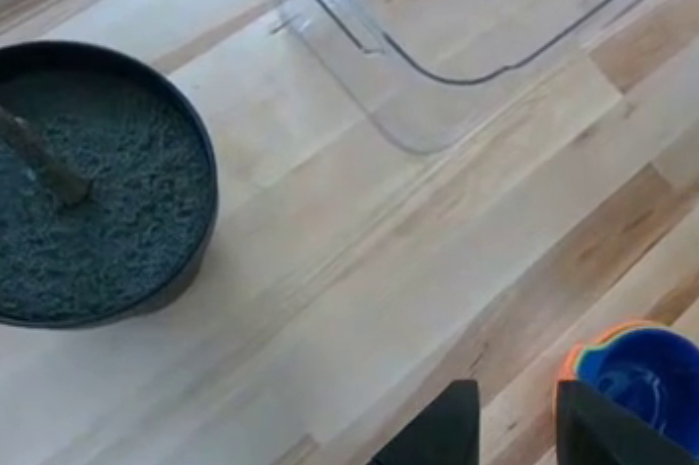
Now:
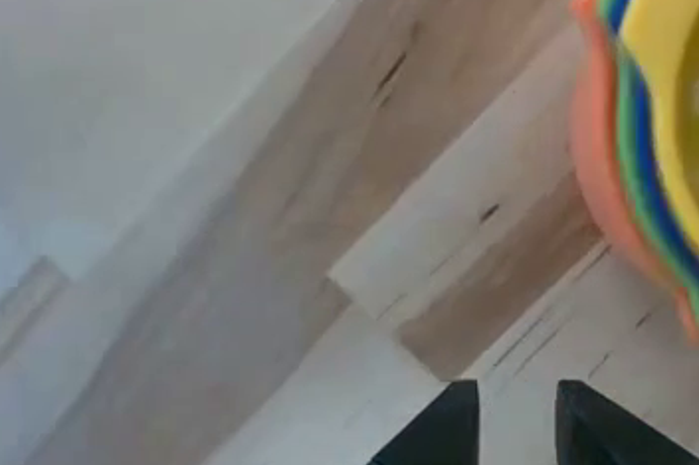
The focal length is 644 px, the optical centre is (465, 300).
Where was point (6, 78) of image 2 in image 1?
[308, 352]
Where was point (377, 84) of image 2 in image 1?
[468, 367]
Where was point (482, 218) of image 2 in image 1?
[509, 428]
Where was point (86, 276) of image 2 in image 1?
[327, 444]
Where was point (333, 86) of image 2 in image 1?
[450, 367]
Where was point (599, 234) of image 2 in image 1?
hidden
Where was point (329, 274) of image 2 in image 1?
hidden
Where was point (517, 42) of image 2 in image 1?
[526, 355]
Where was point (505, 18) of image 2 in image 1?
[521, 345]
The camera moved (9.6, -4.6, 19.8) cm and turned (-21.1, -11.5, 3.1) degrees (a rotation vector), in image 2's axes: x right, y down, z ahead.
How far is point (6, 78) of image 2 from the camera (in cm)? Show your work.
In image 1: (308, 352)
Lens distortion: small
Corrected for the turn = (308, 352) rotated by (21.1, 11.5, -3.1) degrees = (435, 116)
Parallax in x = 435 - 6 = 429 px
Pixels from centre = 435 - 465 = -30 px
Depth = (focal length * move right - pixels from centre * move ahead) / parallax = (644 * 9.6 - (-30) * 19.8) / 429 = (6182.4 - (-594)) / 429 = 6776.4 / 429 = 15.8 cm
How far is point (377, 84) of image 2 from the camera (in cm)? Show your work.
In image 1: (468, 367)
Lens distortion: small
Corrected for the turn = (468, 367) rotated by (21.1, 11.5, -3.1) degrees = (600, 120)
Parallax in x = 600 - 377 = 223 px
Pixels from centre = 600 - 465 = 135 px
Depth = (focal length * move right - pixels from centre * move ahead) / parallax = (644 * 9.6 - 135 * 19.8) / 223 = (6182.4 - 2673) / 223 = 3509.4 / 223 = 15.7 cm
